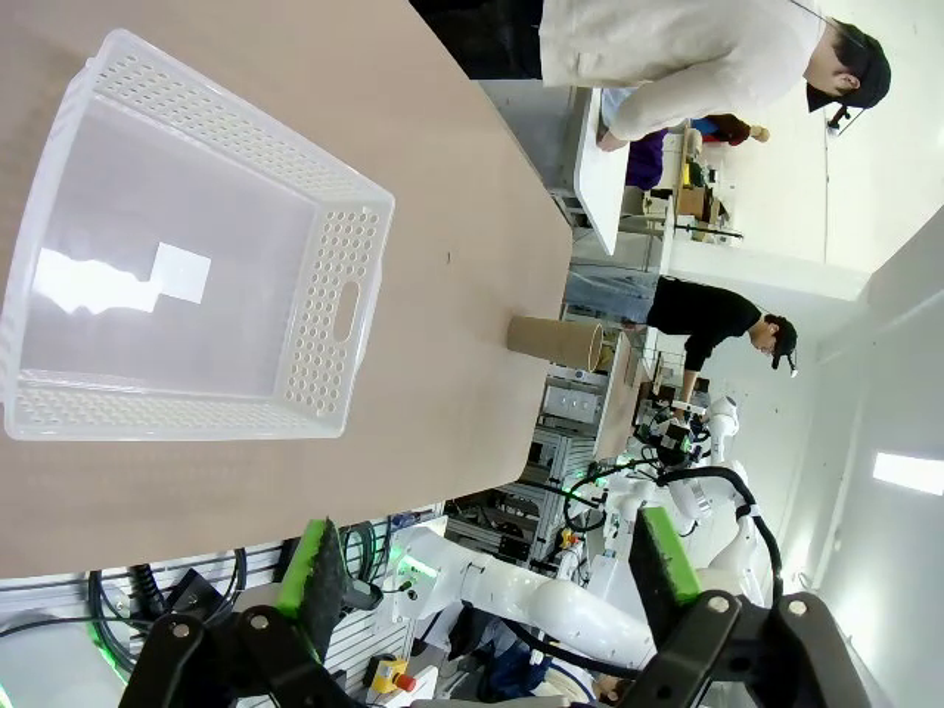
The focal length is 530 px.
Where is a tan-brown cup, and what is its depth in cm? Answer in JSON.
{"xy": [562, 342], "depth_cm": 92.2}
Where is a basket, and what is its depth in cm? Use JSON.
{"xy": [195, 283], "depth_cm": 36.2}
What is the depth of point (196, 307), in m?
0.368
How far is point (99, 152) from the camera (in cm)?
26.3
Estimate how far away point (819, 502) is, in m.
3.283
